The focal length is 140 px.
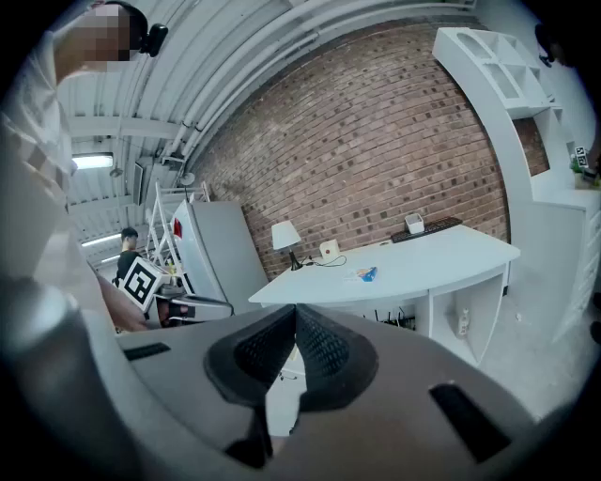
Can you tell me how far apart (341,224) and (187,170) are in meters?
2.521

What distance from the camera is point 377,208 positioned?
0.885 m

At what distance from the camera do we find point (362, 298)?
1.410ft

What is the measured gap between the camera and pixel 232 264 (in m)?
1.112

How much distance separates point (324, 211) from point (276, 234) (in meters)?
0.396

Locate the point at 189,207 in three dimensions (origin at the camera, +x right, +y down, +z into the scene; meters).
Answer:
(-0.827, -0.221, 0.894)

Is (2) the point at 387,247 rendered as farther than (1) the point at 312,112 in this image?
No

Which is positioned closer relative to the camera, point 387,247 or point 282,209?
point 387,247

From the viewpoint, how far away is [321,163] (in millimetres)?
982

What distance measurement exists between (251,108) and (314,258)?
5.312 feet

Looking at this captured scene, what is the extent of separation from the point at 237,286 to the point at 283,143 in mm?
1256

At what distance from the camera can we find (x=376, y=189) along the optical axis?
2.821 feet

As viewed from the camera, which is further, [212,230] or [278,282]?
[212,230]

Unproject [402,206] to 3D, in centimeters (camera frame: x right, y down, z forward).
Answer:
(66.9, -20.0, 80.7)

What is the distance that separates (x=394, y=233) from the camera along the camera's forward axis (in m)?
0.865

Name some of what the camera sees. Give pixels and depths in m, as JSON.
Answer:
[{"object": "packet", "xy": [363, 274], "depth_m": 0.533}]

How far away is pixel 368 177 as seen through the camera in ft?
2.831

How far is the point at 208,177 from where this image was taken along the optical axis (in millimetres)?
1630
